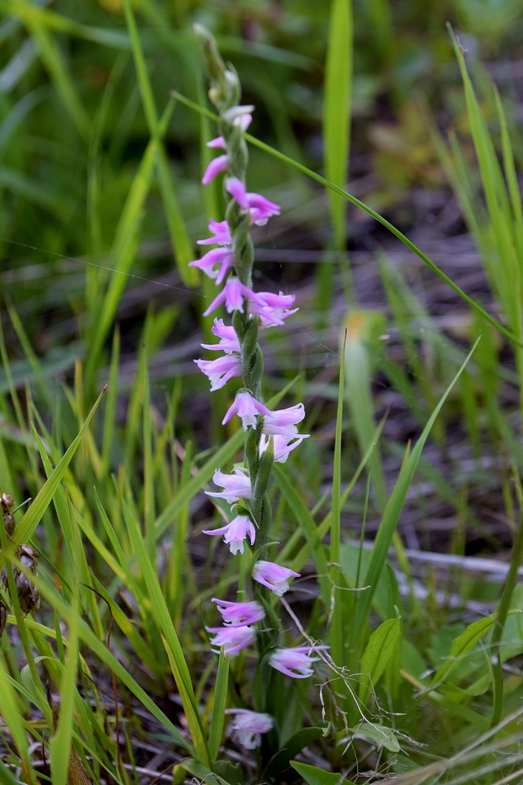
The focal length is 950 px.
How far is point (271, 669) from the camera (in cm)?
15.2
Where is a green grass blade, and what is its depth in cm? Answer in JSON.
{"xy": [395, 516], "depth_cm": 15.5}
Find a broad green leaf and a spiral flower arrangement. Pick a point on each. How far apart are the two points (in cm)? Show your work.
Broad green leaf: at (380, 650), depth ≈ 14.8 cm
Spiral flower arrangement: at (245, 399), depth ≈ 13.4 cm
Gap in the image plane ≈ 4.4 cm
Depth gap = 14.8 - 13.4 = 1.4 cm
Distance = √(gap in the image plane² + depth gap²) = √(4.4² + 1.4²) = 4.6 cm
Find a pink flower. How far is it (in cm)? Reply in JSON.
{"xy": [232, 297], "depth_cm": 13.0}
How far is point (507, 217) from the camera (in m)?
0.193
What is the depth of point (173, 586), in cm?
17.5
